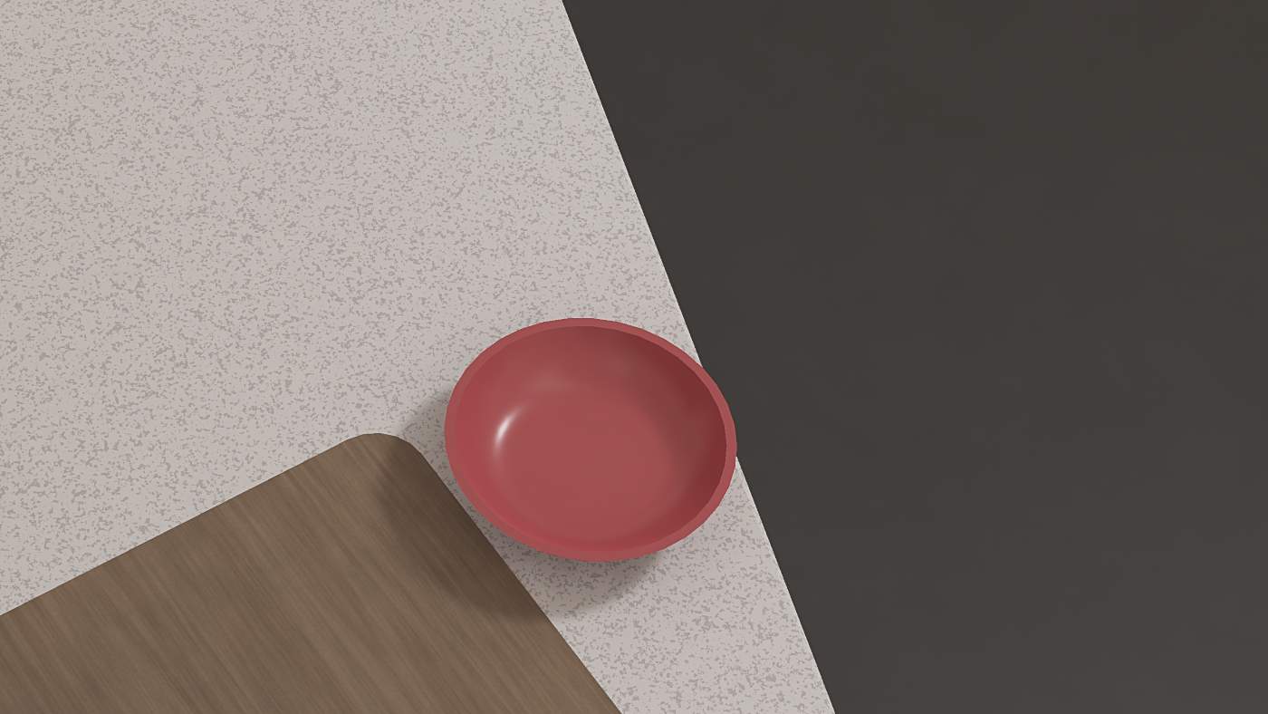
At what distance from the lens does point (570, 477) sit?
3.108 ft

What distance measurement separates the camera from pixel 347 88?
40.50 inches

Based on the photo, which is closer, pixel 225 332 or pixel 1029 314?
pixel 225 332

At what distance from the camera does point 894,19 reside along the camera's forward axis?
1960mm

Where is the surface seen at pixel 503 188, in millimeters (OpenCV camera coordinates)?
(-40, -52, 1012)

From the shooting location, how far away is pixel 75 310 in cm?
96.8

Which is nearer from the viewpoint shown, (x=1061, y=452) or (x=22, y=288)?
(x=22, y=288)

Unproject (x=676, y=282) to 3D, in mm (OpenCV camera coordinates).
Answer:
(24, -42, 1827)

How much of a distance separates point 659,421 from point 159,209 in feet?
0.55

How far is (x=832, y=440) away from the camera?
5.825ft

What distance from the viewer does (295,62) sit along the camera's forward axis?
1.03 meters

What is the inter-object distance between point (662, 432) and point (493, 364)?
5.4 centimetres

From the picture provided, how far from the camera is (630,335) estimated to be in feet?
3.16

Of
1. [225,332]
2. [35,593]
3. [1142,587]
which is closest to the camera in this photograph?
[35,593]

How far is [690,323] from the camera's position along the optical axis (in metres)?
1.81

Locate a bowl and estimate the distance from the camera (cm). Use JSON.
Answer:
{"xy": [590, 439], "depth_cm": 95.6}

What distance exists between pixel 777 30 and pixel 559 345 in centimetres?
100.6
